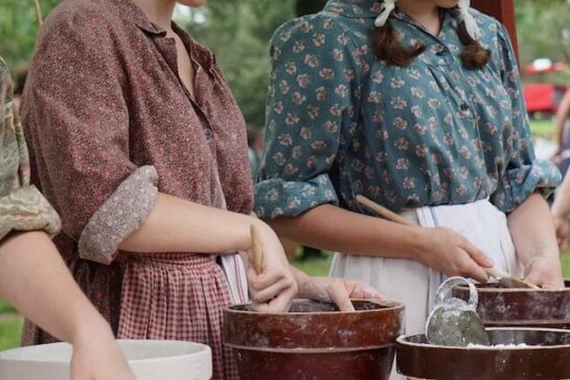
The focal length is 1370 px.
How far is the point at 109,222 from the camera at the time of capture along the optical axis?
2.09 meters

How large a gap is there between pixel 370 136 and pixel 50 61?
0.72 m

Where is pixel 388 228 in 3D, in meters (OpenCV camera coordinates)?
(0.19, 0.07, 2.54)

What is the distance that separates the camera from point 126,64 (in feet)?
7.22

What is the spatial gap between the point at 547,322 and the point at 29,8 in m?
10.8

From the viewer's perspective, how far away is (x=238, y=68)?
14637 millimetres

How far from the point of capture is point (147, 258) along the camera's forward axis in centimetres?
220

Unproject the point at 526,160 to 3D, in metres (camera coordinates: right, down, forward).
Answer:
(0.51, -0.06, 2.88)

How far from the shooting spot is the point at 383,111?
8.58ft

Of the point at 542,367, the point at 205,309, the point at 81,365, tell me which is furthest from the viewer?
the point at 205,309

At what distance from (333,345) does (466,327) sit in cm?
21

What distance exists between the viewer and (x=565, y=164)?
8221 mm

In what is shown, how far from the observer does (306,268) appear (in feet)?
38.3

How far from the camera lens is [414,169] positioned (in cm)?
261

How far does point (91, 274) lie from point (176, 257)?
151 millimetres

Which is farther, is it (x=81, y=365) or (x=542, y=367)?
(x=542, y=367)

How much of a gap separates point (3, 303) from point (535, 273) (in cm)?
862

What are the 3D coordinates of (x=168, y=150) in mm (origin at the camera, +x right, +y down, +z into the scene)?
(-188, -63, 2221)

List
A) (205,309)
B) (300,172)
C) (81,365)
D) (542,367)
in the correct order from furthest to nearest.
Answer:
(300,172) → (205,309) → (542,367) → (81,365)

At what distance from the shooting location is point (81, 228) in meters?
2.14

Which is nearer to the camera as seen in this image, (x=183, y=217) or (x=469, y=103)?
(x=183, y=217)

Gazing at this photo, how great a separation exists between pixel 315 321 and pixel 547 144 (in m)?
14.0
